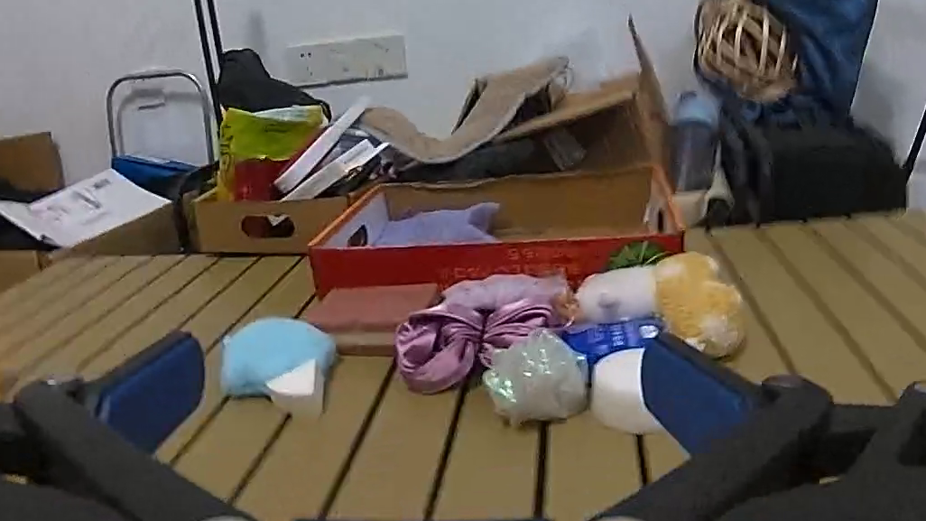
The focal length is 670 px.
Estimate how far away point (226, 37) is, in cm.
143.4
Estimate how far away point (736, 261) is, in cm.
61.4
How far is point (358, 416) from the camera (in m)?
0.447
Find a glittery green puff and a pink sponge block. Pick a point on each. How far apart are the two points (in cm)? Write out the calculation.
Glittery green puff: at (536, 378), depth ≈ 40.5 cm
Pink sponge block: at (374, 311), depth ≈ 54.5 cm
Difference across the image ≈ 11.3 cm
Depth difference = 54.5 − 40.5 = 14.0 cm
Total distance = √(difference across the image² + depth difference²) = √(11.3² + 14.0²) = 18.0 cm
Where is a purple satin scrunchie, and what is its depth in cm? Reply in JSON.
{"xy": [468, 338], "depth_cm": 47.9}
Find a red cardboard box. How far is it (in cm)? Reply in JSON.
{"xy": [495, 252], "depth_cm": 55.8}
